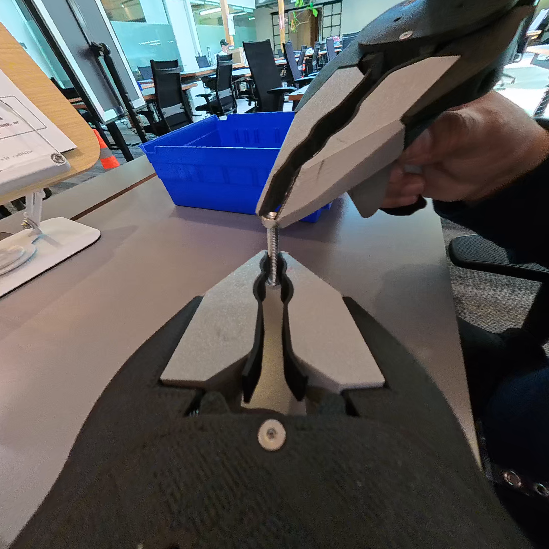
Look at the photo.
If you stretched a string from the blue bin at (214, 169) straight to the bolt at (272, 255), how long would it be in mm? Use a full sentence.
=> The segment joining the blue bin at (214, 169) and the bolt at (272, 255) has a length of 260 mm.
If you stretched a string from the tabletop at (124, 267) straight to the nut at (269, 220), how long would it be in mm? Use a full sentence.
=> The segment joining the tabletop at (124, 267) and the nut at (269, 220) has a length of 275 mm.
If you stretched a string from the surface at (179, 292) straight to the surface at (67, 422), how long would it be in mm? Use a full sentence.
=> The segment joining the surface at (179, 292) and the surface at (67, 422) has a length of 136 mm.
If you stretched a string from the surface at (74, 14) straight to the surface at (447, 131), how long would it be in mm? Use a full sentence.
=> The segment joining the surface at (74, 14) and the surface at (447, 131) has a length of 1004 mm.
If you stretched a string from the surface at (392, 213) straight to the surface at (498, 88), how long would it be in mm? Use a full sentence.
=> The segment joining the surface at (392, 213) and the surface at (498, 88) has a length of 6056 mm.
